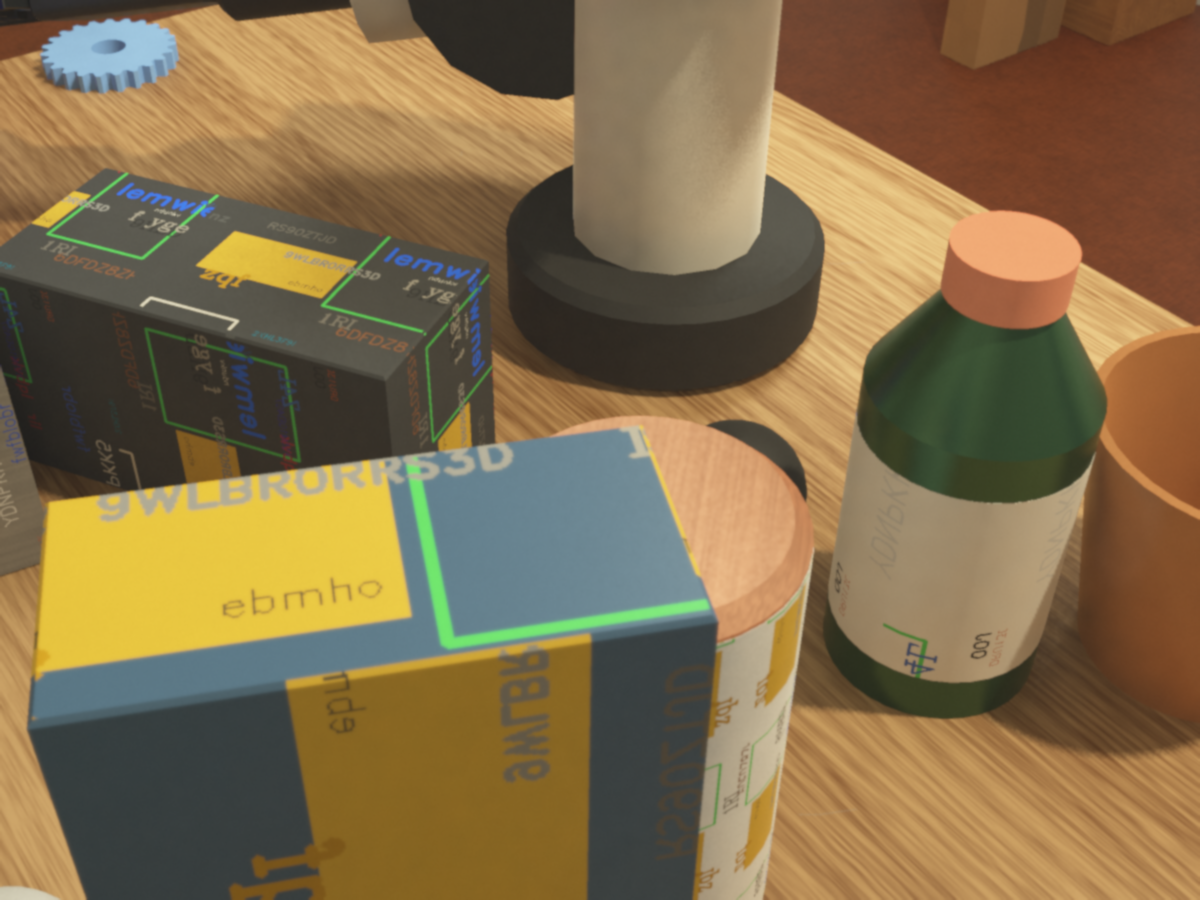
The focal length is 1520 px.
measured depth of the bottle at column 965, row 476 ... 35.8 centimetres.
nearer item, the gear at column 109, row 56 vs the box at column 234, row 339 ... The box.
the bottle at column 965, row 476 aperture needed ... 5.8 centimetres.
